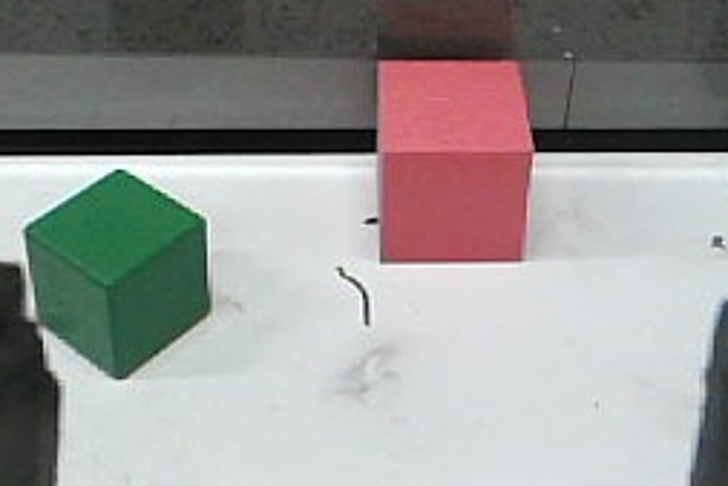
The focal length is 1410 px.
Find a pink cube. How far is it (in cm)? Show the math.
Location: (450, 116)
Opposite edges: (454, 61), (454, 260)
Span in the image = 260 − 61 = 199 px
True span ≈ 8.1 cm
Depth = focal length × true span ÷ span in the image = 1410 × 8.1 ÷ 199 = 57.4 cm
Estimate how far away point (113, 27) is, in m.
0.591
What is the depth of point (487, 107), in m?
0.564
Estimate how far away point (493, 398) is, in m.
0.520
